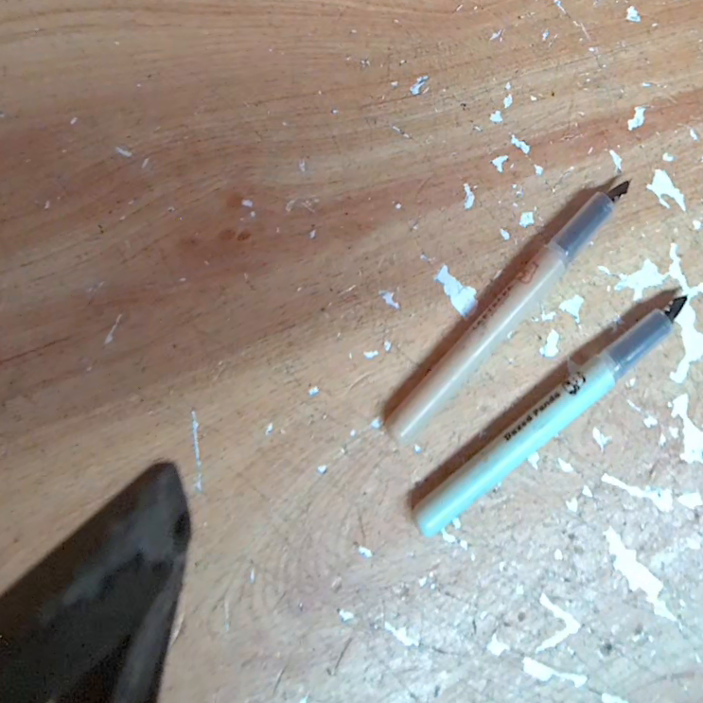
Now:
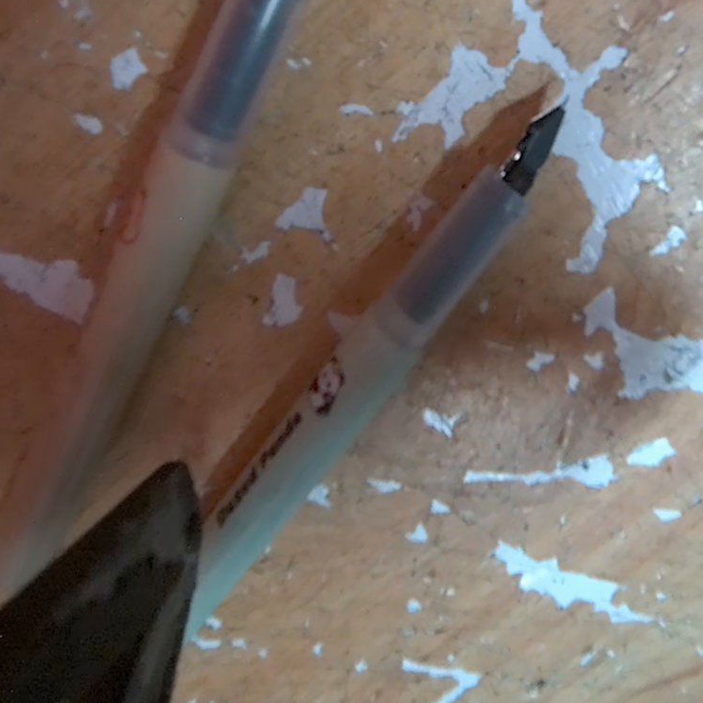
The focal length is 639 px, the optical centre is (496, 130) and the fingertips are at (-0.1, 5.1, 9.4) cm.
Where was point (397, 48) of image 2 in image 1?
[625, 251]
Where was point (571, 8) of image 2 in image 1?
[690, 261]
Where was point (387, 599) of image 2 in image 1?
[547, 544]
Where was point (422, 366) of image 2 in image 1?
[600, 402]
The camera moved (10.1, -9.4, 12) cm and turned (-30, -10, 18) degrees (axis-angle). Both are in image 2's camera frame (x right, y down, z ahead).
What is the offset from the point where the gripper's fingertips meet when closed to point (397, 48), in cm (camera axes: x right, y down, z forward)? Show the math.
Same point in image 1: (625, 251)
Lens distortion: small
Corrected for the turn = (625, 251) rotated by (30, 10, -18) degrees = (737, -164)
Parallax in x = 737 - 397 = 340 px
Pixels from centre = 737 - 496 = 241 px
Depth = (focal length · move right - pixels from centre · move ahead) / parallax = (639 · 10.1 - 241 · 12) / 340 = (6453.9 - 2892) / 340 = 3561.9 / 340 = 10.5 cm
Right of the camera = (x - centre x) · depth / focal length = (397 - 496) · 10.5 / 639 = -1.6 cm
Down from the camera = (y - centre y) · depth / focal length = (48 - 130) · 10.5 / 639 = -1.3 cm
Offset = (right, down, depth) - fingertips = (-1.6, -1.3, 10.5) - (-0.1, 5.1, 9.4) = (-1.5, -6.4, 1.1) cm
Between the fingers? no
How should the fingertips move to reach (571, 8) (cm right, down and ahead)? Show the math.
Same point in image 1: (690, 261)
Lens distortion: small
Corrected for the turn = (690, 261) rotated by (30, 10, -18) degrees = (816, -179)
Parallax in x = 816 - 571 = 245 px
Pixels from centre = 816 - 496 = 320 px
Depth = (focal length · move right - pixels from centre · move ahead) / parallax = (639 · 10.1 - 320 · 12) / 245 = (6453.9 - 3840) / 245 = 2613.9 / 245 = 10.7 cm
Right of the camera ≈ 1.2 cm
Down from the camera ≈ -1.9 cm
Offset = (right, down, depth) - fingertips = (1.2, -1.9, 10.7) - (-0.1, 5.1, 9.4) = (1.3, -7.0, 1.3) cm
Between the fingers? no
